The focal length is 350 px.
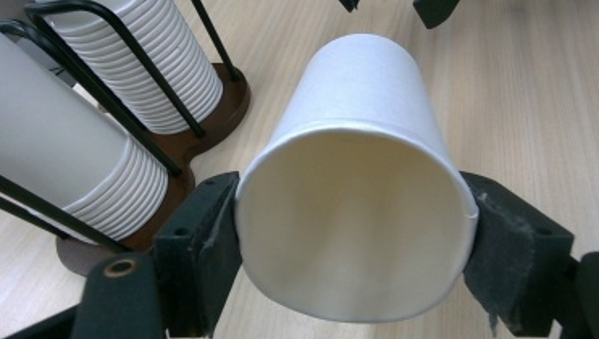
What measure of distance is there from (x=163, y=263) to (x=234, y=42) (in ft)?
1.106

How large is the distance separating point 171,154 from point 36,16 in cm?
11.6

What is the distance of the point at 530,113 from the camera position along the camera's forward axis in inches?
8.70

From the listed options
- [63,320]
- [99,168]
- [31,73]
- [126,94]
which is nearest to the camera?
[63,320]

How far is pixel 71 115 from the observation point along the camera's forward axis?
0.194 meters

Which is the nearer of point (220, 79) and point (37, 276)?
point (37, 276)

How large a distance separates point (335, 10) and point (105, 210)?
277 millimetres

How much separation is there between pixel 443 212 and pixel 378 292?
27mm

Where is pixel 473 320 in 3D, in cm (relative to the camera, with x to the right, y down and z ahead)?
(8.5, 7.3, 16.5)

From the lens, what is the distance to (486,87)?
0.797ft

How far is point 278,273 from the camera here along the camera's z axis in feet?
0.289

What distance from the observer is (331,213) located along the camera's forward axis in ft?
0.269

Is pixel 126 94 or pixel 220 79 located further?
pixel 220 79

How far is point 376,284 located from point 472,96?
0.671 ft

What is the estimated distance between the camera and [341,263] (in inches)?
3.42

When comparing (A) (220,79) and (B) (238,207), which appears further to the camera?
(A) (220,79)

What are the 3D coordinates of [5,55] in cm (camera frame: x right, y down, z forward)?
(-13.7, -5.3, 17.0)

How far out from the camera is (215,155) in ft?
0.917

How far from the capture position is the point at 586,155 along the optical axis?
0.638ft

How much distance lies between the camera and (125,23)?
0.715ft

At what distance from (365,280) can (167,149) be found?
0.232 m

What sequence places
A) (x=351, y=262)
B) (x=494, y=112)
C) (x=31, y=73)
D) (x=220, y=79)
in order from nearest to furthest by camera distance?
(x=351, y=262) → (x=31, y=73) → (x=494, y=112) → (x=220, y=79)

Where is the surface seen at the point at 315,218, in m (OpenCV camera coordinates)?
(0.004, 0.012, 0.083)
